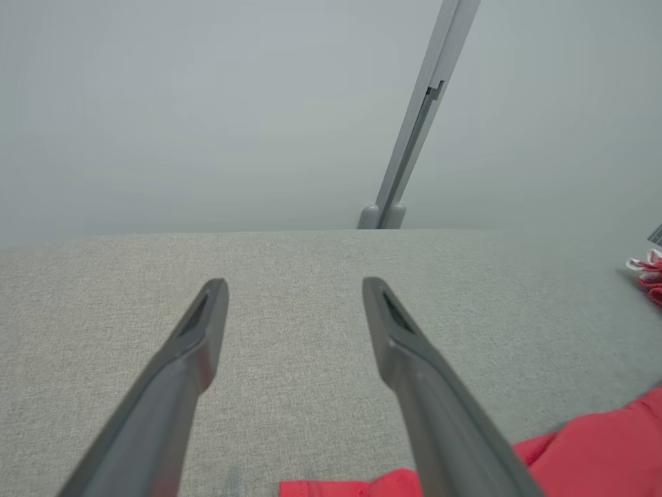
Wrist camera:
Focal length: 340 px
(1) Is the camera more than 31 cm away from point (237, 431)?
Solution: No.
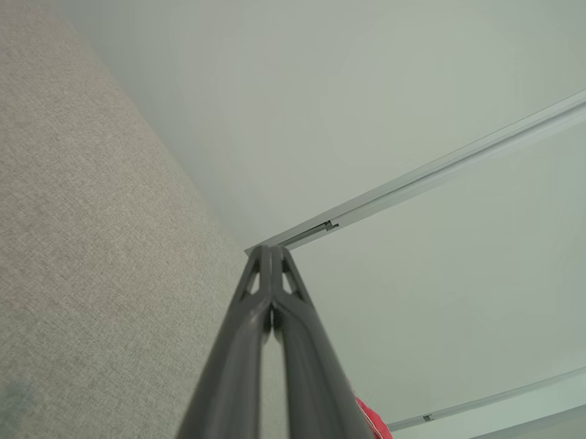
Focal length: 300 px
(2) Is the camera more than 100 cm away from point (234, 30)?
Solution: No.
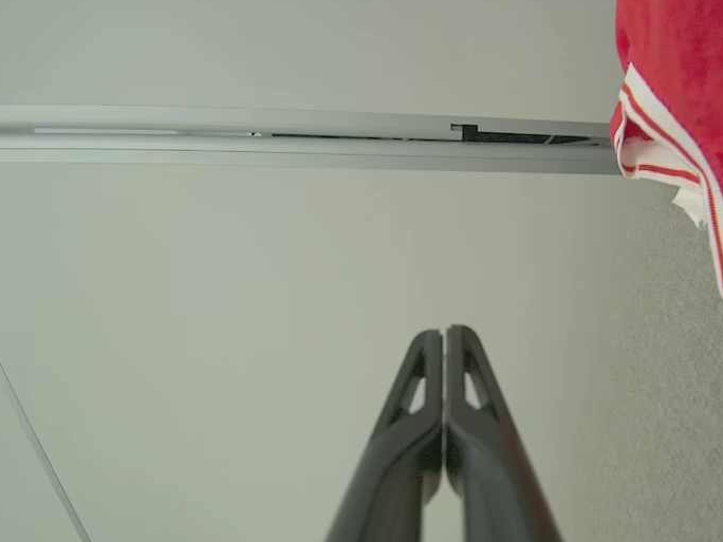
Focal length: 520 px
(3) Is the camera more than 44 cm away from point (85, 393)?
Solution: Yes.
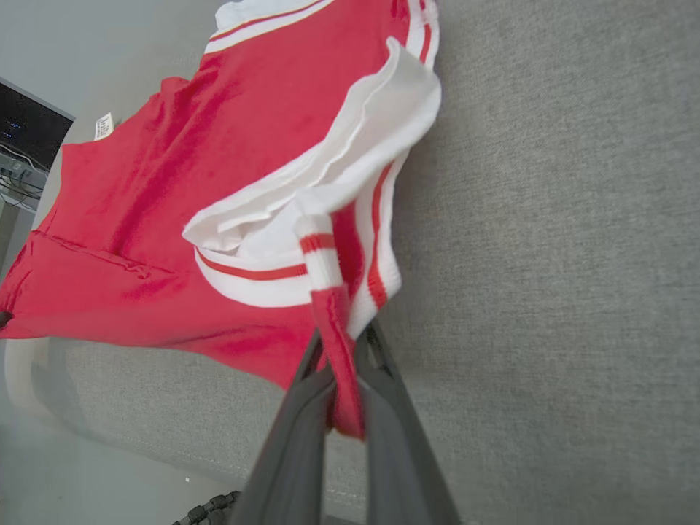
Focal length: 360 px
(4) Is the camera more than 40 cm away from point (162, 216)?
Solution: No.
